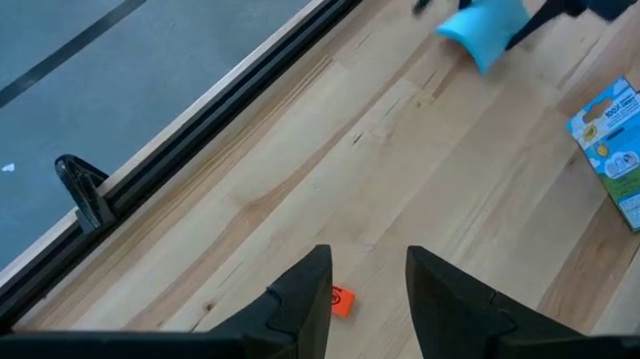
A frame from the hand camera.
the small box seen at [630, 128] L/R of the gripper ... Right.
fingers to the black frame rail forward along the gripper's pointing direction ... 159 millimeters.
TCP to the small box seen at [630, 128] along tool axis ... 201 millimeters.
left or right from the gripper to the black frame rail ... Left.
claw alignment to the orange eraser ... Left 10 millimeters, then down 120 millimeters.
